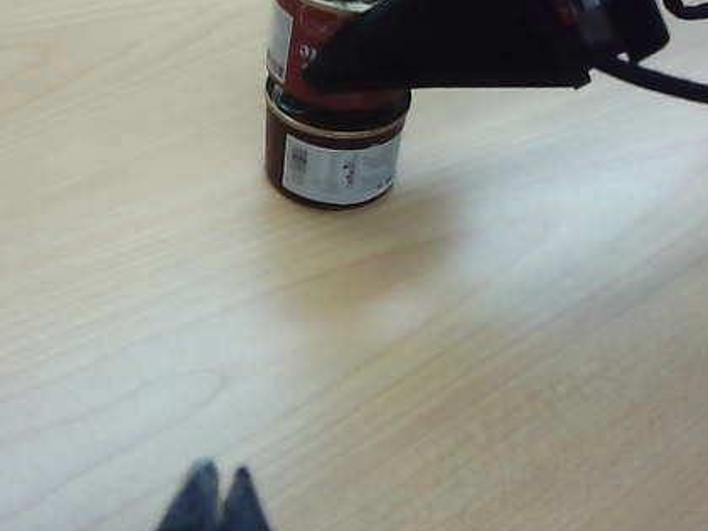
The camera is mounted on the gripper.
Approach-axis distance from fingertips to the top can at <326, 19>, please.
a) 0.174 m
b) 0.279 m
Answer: a
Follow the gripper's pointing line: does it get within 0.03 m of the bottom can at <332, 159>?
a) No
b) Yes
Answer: a
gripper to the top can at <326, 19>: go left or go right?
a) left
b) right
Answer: b
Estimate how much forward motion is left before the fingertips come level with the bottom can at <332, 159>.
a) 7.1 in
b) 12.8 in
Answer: a
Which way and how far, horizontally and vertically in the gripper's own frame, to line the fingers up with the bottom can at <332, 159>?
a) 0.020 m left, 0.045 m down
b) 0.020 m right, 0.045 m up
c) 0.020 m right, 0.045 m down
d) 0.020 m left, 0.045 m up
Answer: c
